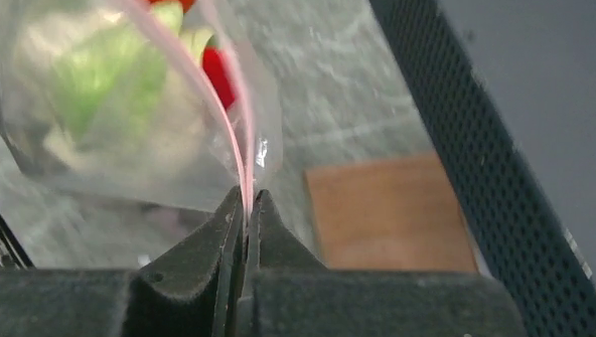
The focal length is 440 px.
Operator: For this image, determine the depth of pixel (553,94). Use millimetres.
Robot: 177 millimetres
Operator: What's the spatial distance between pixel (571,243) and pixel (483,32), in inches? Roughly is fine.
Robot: 4 inches
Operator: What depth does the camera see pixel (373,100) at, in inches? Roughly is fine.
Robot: 20 inches
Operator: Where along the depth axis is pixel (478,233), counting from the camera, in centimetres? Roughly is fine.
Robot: 18 centimetres
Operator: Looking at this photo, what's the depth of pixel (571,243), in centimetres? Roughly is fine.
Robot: 15 centimetres
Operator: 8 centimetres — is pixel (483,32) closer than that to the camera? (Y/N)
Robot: N
